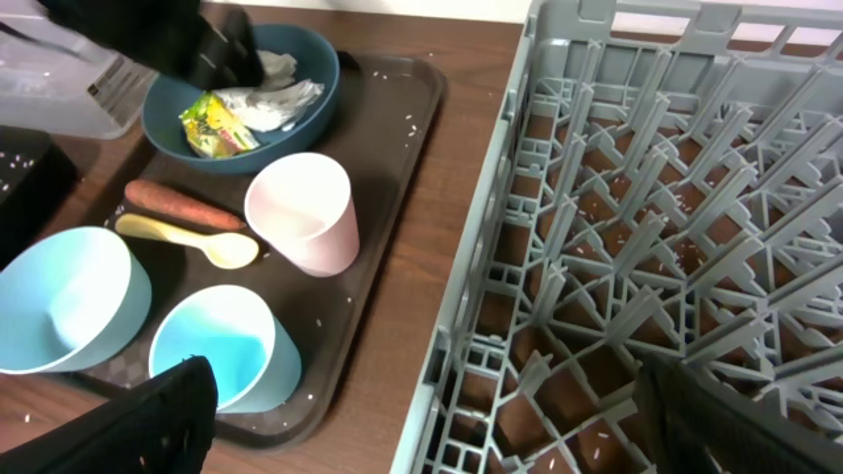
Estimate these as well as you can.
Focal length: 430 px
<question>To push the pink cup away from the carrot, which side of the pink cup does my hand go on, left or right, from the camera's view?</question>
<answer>left</answer>
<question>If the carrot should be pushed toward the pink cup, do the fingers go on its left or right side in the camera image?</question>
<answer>left</answer>
